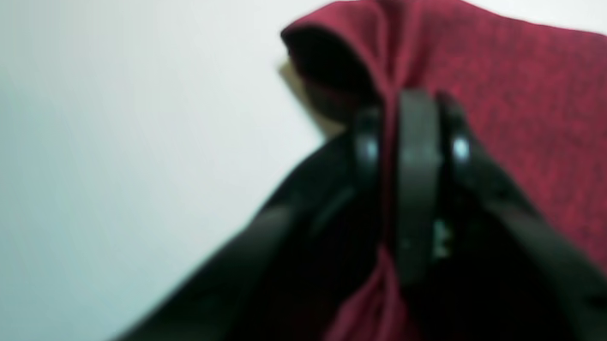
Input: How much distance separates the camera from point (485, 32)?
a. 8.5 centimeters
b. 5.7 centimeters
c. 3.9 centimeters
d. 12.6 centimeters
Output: d
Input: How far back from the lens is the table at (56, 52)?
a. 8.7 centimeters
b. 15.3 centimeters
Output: b
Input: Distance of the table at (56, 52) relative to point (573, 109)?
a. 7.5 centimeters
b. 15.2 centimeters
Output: b
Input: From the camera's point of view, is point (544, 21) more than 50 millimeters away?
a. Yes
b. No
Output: a
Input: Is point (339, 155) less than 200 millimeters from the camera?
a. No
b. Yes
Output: b
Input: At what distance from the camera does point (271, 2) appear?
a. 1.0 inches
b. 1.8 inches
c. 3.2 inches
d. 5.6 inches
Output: d
